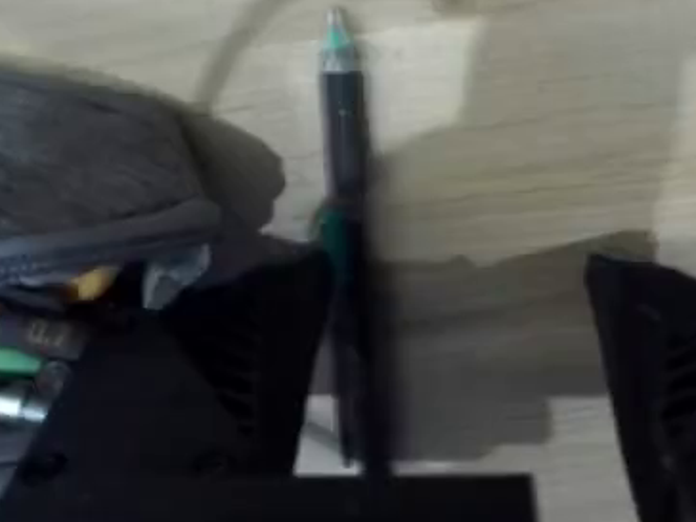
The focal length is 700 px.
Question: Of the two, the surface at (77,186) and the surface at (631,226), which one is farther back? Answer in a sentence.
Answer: Of the surface at (77,186) and the surface at (631,226), the one with the larger depth is the surface at (631,226).

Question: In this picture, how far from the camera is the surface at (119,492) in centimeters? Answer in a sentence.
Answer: The surface at (119,492) sits 12.5 centimetres from the camera.

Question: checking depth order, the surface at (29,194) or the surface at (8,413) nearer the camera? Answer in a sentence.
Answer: Checking the surface at (29,194) against the surface at (8,413), the one with less depth is the surface at (29,194).

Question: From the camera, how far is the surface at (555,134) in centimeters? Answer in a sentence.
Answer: The estimated depth of the surface at (555,134) from the camera is 18.8 centimetres.

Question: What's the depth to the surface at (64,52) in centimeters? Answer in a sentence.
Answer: From where the picture was taken, the surface at (64,52) is about 20.5 centimetres away.

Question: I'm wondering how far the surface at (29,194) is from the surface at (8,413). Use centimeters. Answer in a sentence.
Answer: The actual distance between the surface at (8,413) and the surface at (29,194) is close to 7.2 centimetres.

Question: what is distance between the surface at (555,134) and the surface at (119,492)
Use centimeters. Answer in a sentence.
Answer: Measured point to point, the surface at (555,134) and the surface at (119,492) are 13.5 centimetres apart.

